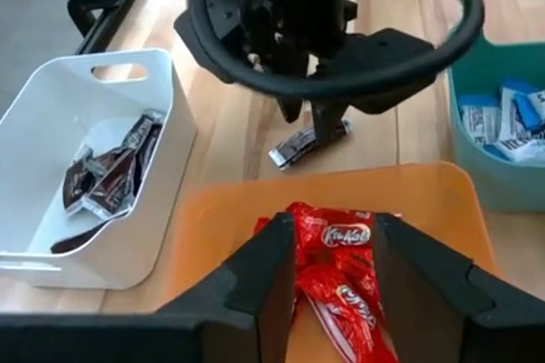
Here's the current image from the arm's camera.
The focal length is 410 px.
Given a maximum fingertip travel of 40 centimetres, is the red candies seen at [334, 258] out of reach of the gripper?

no

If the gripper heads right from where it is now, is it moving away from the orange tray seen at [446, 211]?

no

